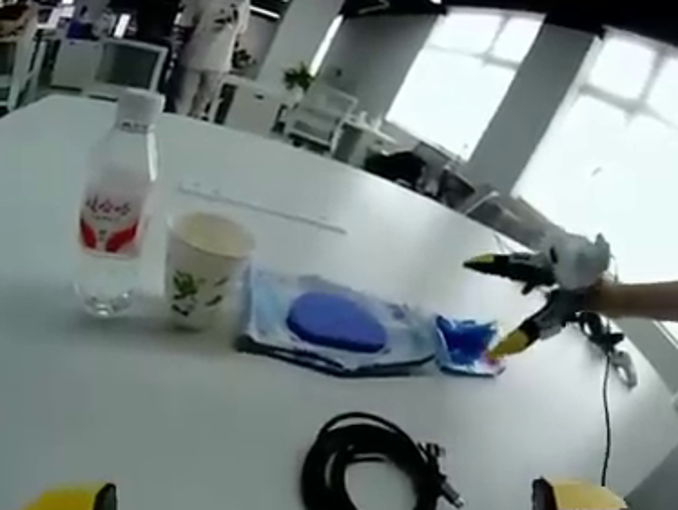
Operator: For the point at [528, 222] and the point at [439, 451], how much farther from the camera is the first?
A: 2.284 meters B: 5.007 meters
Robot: A
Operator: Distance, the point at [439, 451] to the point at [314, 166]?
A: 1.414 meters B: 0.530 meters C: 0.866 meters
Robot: C
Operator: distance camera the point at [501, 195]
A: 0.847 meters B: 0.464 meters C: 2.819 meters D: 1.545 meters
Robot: C
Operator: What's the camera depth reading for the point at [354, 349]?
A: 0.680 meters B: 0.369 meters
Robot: B
